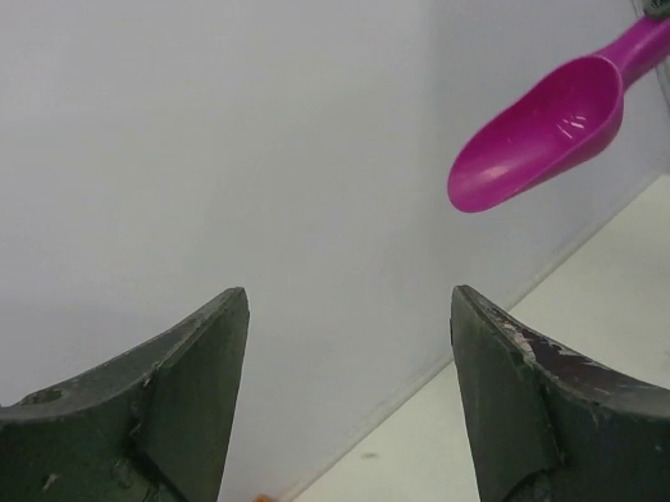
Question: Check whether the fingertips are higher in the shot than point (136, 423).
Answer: yes

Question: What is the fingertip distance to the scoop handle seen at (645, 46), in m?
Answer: 0.242

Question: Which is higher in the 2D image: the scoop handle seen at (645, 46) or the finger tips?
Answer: the scoop handle seen at (645, 46)

